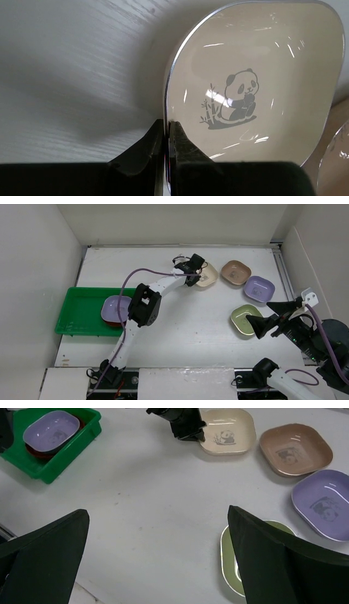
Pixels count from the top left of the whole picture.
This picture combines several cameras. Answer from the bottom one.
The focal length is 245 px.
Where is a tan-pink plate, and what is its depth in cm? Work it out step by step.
Location: (294, 449)
Endpoints: (266, 458), (325, 439)
Size in pixels = √((325 − 266)² + (458 − 439)²) = 62 px
Real size ≈ 14.3 cm
Depth = focal length × real size / size in pixels = 245 × 14.3 / 62 = 56.5 cm
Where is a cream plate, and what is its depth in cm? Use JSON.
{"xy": [228, 432], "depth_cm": 65.2}
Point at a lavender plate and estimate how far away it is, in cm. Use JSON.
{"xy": [329, 505], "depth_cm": 50.8}
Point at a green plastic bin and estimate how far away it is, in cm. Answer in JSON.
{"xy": [61, 463], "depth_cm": 62.6}
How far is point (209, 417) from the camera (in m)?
0.670
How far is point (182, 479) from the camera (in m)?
0.590
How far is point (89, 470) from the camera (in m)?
0.639
